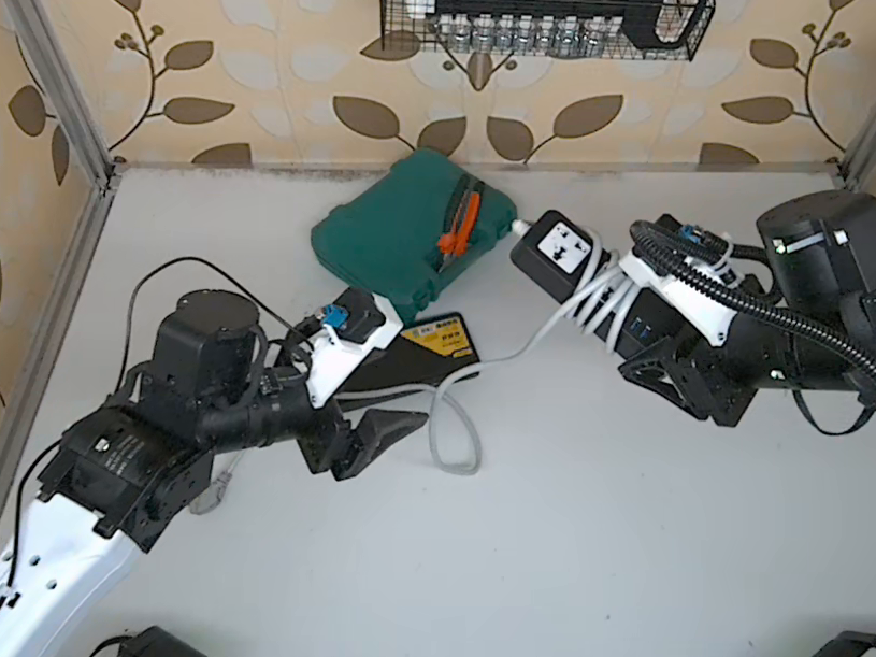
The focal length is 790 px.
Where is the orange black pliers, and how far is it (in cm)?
(453, 245), 106.8 cm
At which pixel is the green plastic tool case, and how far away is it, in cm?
(428, 213), 108.6 cm
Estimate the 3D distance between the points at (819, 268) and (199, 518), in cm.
70.3
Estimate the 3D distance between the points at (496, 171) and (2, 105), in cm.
69.7
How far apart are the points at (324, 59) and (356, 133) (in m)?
0.14
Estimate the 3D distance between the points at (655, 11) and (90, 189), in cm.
90.5
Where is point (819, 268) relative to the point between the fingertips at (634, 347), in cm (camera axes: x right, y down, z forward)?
6.2, -7.1, -18.3
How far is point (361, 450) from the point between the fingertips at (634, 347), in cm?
23.8
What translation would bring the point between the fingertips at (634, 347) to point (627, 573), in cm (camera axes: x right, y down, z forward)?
4.3, 26.7, 19.4
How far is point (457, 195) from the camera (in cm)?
106.7
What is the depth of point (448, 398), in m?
0.97
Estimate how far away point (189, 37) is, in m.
1.10
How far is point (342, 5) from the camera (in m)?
1.03
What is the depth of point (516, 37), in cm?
90.1
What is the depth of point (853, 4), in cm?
104.5
